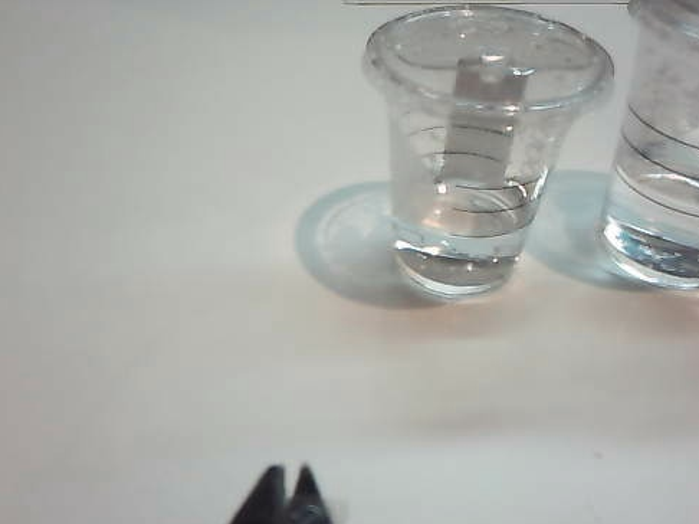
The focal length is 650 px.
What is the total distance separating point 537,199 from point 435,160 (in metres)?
0.057

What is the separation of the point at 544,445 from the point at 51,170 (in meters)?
0.299

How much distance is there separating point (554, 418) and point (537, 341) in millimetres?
39

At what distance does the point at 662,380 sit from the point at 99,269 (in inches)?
10.00

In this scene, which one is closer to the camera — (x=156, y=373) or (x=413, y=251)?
(x=156, y=373)

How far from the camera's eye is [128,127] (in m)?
0.413

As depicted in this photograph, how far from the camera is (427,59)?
25.1 centimetres

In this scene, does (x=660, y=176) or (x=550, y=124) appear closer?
(x=550, y=124)

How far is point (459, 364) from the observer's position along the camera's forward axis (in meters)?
0.274

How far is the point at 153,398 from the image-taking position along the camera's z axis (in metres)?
0.258

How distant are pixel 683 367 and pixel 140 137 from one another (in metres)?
0.323

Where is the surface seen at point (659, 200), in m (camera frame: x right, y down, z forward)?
(0.138, -0.027, 0.289)

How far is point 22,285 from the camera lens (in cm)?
30.3

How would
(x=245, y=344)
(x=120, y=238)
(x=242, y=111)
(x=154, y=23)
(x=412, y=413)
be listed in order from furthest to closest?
1. (x=154, y=23)
2. (x=242, y=111)
3. (x=120, y=238)
4. (x=245, y=344)
5. (x=412, y=413)

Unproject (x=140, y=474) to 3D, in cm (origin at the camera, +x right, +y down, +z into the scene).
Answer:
(-7.3, 7.4, 23.3)

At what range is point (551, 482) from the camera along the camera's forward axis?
235 mm

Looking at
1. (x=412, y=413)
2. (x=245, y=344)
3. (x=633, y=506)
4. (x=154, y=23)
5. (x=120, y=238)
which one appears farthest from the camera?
(x=154, y=23)

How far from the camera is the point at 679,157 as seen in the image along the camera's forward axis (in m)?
0.271

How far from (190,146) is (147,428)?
0.203m

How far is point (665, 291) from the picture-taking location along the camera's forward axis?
0.311m

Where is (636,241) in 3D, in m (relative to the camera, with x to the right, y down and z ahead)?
(0.136, -0.010, 0.310)

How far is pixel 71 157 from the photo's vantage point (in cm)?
38.5

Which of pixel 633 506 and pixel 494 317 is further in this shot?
pixel 494 317
